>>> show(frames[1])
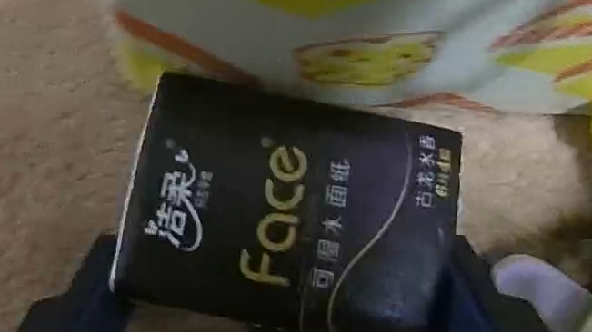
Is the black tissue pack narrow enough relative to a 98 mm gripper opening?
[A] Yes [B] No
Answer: A
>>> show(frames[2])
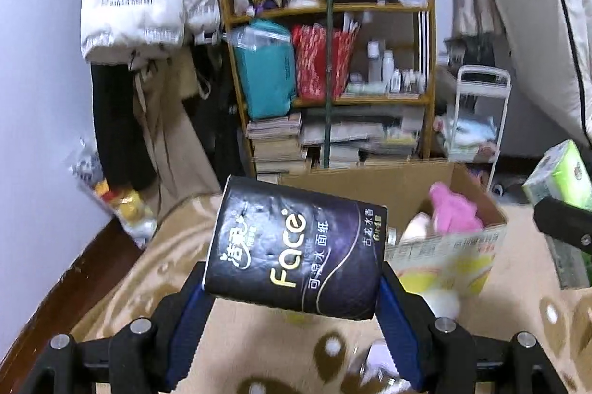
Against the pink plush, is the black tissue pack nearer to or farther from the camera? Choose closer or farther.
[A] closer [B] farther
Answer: A
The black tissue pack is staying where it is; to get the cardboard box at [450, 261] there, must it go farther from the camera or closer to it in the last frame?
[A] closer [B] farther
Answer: A
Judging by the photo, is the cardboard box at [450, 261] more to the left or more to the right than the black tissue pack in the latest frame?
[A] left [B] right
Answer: B
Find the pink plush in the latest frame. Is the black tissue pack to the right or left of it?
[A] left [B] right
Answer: A
